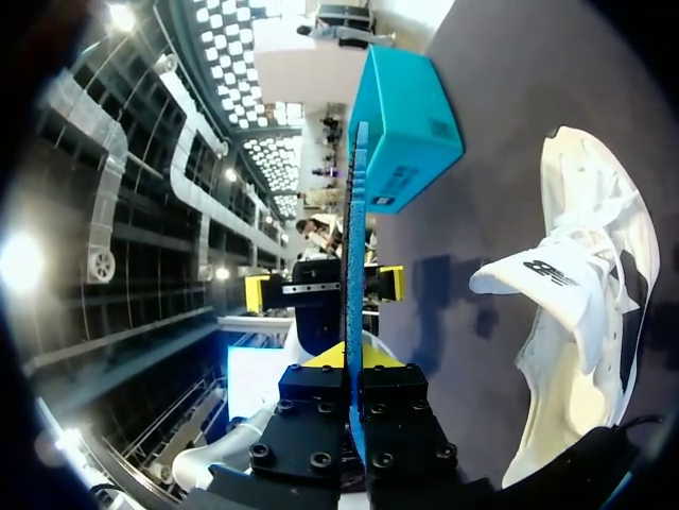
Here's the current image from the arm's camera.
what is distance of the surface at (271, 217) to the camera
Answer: Depth: 7814 mm.
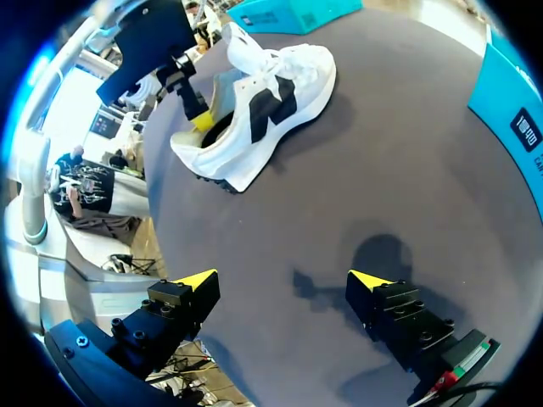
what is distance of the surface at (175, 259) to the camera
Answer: Depth: 320 mm.
